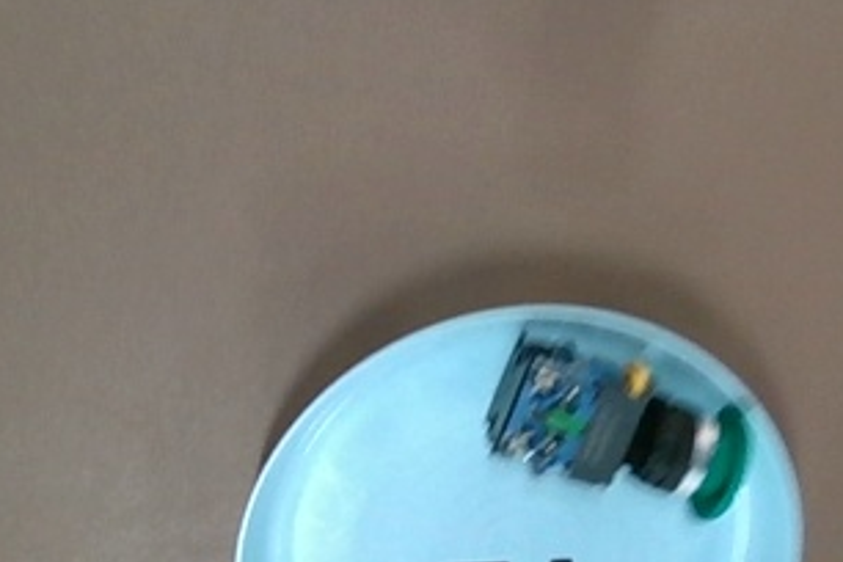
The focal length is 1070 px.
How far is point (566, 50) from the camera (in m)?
0.32
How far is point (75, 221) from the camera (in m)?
0.31
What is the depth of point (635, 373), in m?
0.32
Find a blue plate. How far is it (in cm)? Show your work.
Location: (384, 477)
Endpoints: (249, 501), (801, 542)
Apparent size = sqrt((801 - 249)^2 + (542 - 501)^2) = 554 px
Real size: about 18.0 cm
Depth = focal length * real size / apparent size = 1070 * 18.0 / 554 = 34.8 cm
